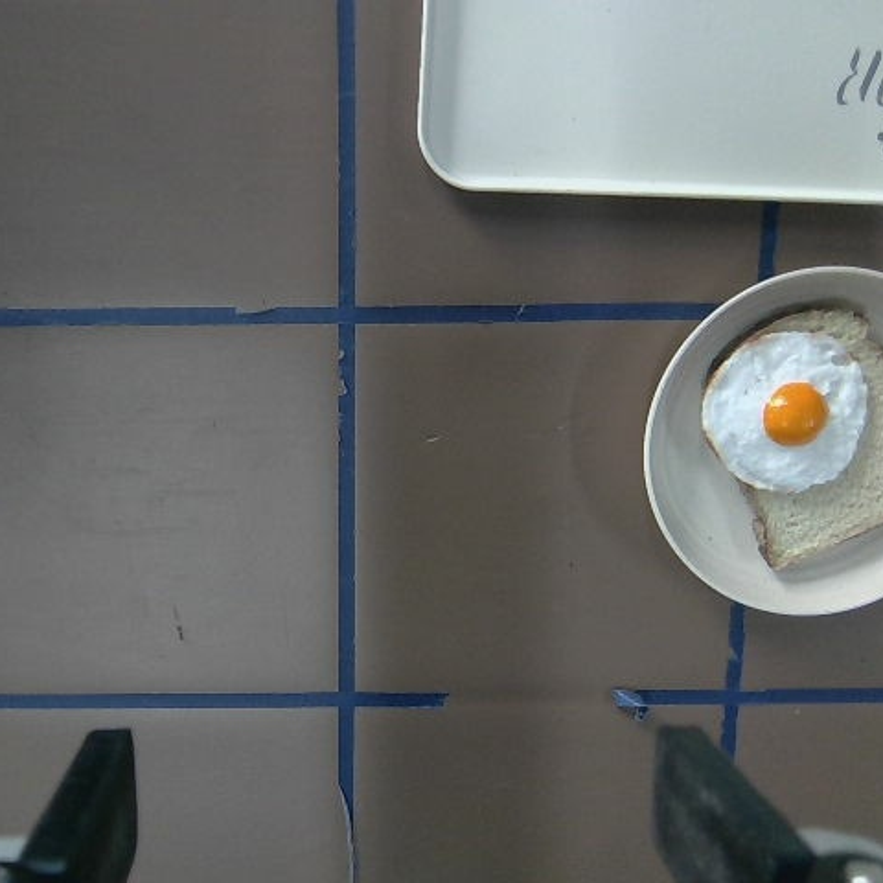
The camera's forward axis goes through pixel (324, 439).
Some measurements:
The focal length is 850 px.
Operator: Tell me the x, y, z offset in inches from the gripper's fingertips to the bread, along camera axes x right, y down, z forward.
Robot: (10.4, -0.3, 13.1)
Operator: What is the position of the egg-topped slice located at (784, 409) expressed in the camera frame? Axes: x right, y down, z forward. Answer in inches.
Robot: (10.0, -0.7, 18.4)
